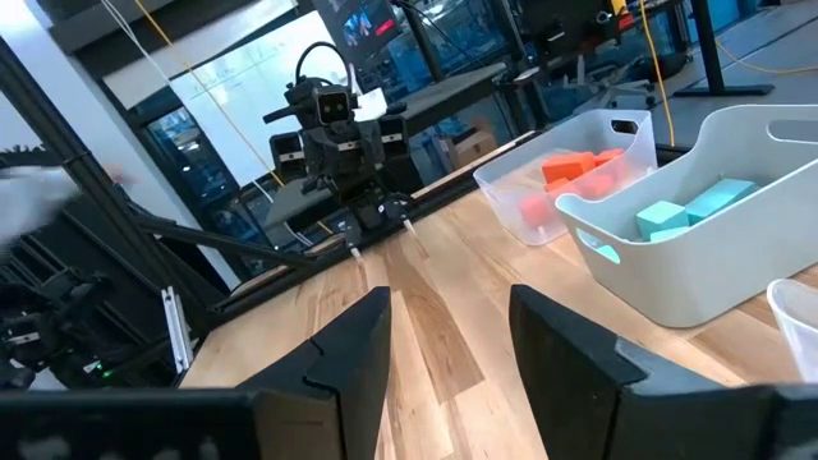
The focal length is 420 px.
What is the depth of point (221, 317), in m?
0.755
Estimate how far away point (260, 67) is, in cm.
297.5
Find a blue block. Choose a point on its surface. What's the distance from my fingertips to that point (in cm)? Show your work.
Where the fingertips would meet: pixel (456, 302), depth ≈ 10.9 cm
Blue block: pixel (731, 189), depth ≈ 37.9 cm
Ahead = object depth − fingertip depth = 37.9 − 10.9 = 27.0 cm
Right of the fingertips ≈ 28.1 cm
Down from the fingertips ≈ -5.7 cm
Straight-line distance = √(ahead² + right² + down²) = √(27.0² + 28.1² + (-5.7)²) = 39.4 cm
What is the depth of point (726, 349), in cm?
26.8
